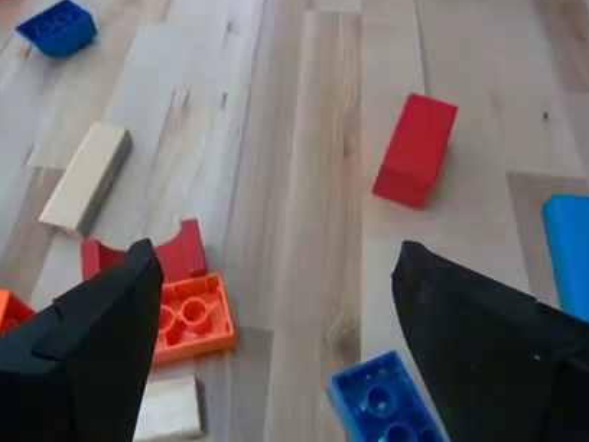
> In a horizontally flipped print of this photo, which half, left or right, should you tell a friend to check for the blue brick at (59, 29)?
Right
> Compared with the right side of the image, does the left side show less or more of the blue brick at (59, 29)?
More
